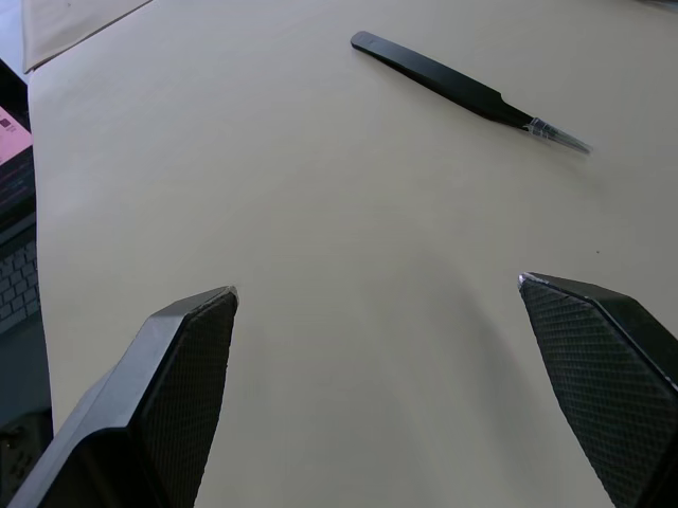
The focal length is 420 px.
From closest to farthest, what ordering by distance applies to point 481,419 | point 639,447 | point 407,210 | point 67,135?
point 639,447 → point 481,419 → point 407,210 → point 67,135

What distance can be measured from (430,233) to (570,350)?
0.264ft

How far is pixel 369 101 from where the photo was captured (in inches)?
7.66

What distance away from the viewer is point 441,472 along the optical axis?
0.11 m

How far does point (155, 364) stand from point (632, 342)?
7.4 centimetres

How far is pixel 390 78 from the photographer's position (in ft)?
0.65

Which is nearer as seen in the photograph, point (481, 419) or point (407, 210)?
point (481, 419)

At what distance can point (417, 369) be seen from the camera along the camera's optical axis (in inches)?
5.16

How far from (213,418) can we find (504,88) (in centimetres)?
16.9

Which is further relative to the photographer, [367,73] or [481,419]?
[367,73]

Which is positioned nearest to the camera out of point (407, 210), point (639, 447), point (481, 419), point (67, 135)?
point (639, 447)

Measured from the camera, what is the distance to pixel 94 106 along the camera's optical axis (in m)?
0.26

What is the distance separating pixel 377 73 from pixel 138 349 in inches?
6.96

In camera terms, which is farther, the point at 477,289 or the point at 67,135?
the point at 67,135

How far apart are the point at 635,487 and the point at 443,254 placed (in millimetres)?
94

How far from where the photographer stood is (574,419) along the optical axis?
7.8 centimetres

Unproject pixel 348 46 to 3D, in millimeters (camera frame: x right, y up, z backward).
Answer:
(5, 108, -215)

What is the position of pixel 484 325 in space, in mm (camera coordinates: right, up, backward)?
(46, -23, -132)

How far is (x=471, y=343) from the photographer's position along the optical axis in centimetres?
13.0

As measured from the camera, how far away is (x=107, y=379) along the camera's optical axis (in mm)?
62

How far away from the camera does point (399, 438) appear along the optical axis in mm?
121

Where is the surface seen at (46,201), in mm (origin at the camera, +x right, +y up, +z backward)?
(-164, 29, -231)

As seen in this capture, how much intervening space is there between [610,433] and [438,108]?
14.7cm
